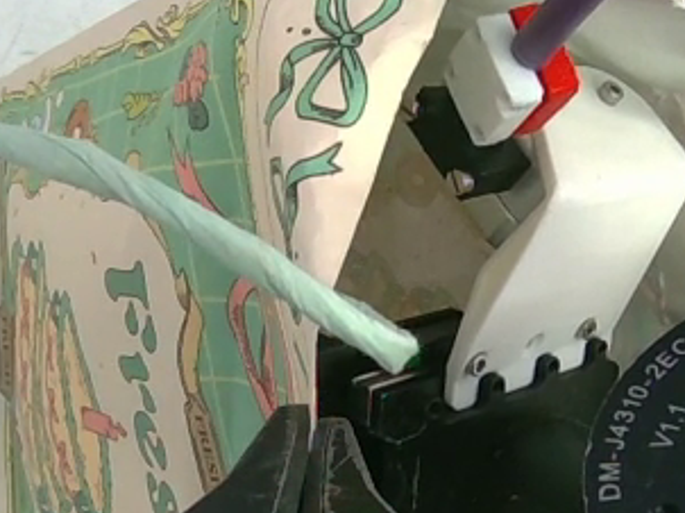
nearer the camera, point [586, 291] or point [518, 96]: point [518, 96]
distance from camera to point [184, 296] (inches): 8
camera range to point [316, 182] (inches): 6
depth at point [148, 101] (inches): 8
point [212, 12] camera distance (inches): 7
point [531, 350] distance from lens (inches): 7
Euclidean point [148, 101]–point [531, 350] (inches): 4
